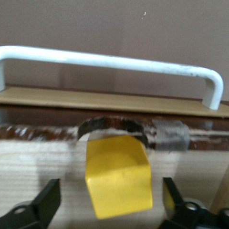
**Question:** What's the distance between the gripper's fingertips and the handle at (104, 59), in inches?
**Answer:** 4.2 inches

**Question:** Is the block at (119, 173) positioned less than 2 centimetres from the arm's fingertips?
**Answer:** No

